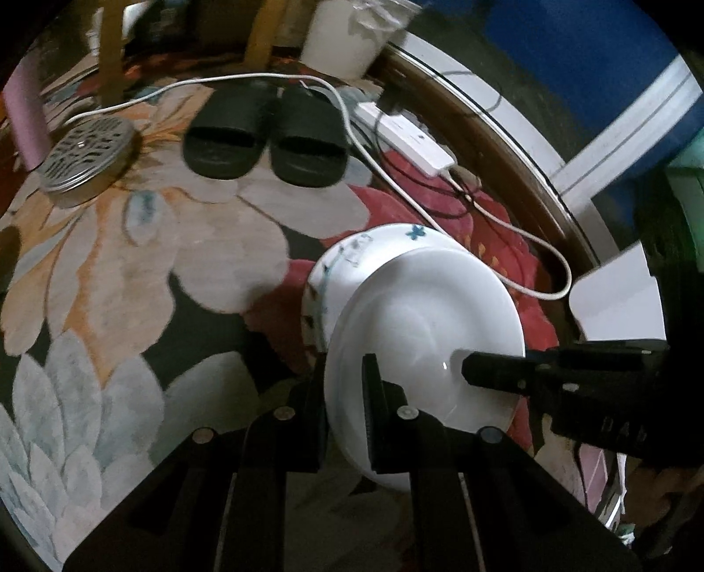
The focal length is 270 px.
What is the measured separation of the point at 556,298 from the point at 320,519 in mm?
357

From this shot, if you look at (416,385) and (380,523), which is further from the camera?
(380,523)

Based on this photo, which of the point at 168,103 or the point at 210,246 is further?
the point at 168,103

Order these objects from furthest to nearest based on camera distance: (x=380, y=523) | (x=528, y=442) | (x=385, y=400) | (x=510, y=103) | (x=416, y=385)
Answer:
(x=510, y=103) → (x=528, y=442) → (x=380, y=523) → (x=416, y=385) → (x=385, y=400)

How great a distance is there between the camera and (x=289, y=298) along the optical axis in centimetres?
23.2

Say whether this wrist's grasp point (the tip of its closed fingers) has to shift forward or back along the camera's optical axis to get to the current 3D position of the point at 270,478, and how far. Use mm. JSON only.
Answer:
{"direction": "back", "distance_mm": 78}

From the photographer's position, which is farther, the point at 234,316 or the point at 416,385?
the point at 234,316

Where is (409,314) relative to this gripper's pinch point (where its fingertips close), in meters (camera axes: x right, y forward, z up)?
(0.032, 0.015, 0.023)

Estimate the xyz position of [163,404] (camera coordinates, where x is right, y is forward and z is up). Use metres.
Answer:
(-0.141, 0.155, -0.083)

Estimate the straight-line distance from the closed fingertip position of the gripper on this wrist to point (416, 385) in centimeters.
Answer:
4.3

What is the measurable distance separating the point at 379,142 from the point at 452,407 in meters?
0.381

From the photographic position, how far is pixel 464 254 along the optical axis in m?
0.117

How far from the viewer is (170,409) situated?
15.6 cm

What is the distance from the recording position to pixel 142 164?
0.716 ft

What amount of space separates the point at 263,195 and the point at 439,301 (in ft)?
0.708

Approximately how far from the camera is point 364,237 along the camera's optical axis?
0.714 ft

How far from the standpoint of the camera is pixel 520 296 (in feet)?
1.239

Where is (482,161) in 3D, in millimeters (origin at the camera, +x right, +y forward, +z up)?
(280, 483, 284)

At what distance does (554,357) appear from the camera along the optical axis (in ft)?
0.372

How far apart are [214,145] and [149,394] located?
0.272 m

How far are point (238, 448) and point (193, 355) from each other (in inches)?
5.65

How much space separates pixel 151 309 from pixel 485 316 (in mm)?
240

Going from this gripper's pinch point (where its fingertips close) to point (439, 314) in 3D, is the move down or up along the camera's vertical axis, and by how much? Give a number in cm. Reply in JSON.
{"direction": "up", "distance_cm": 2.3}

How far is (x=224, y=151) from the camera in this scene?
0.850 ft

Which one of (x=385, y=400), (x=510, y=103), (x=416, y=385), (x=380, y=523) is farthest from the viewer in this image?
(x=510, y=103)

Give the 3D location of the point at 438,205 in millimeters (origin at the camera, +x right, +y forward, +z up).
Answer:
(131, 379, 133)

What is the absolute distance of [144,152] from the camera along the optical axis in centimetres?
22.4
